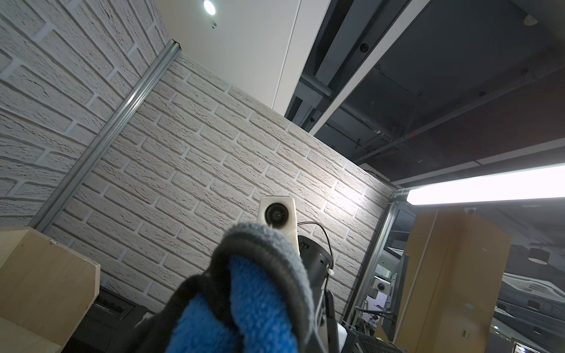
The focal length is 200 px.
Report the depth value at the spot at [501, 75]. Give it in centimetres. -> 160.9 centimetres
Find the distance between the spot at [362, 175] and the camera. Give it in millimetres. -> 775 millimetres
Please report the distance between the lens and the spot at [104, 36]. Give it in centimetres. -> 50.8 centimetres
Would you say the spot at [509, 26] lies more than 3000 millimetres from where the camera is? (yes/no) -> No
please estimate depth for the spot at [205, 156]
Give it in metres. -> 0.715 metres
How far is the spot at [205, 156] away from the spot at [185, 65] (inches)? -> 13.5 inches
